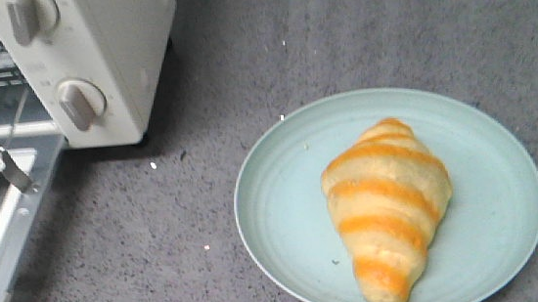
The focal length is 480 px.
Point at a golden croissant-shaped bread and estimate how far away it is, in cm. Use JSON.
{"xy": [388, 189], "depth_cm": 30.1}
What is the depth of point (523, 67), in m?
0.41
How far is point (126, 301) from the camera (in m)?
0.34
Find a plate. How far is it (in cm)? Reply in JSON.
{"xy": [490, 228], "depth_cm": 32.0}
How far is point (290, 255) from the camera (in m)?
0.34
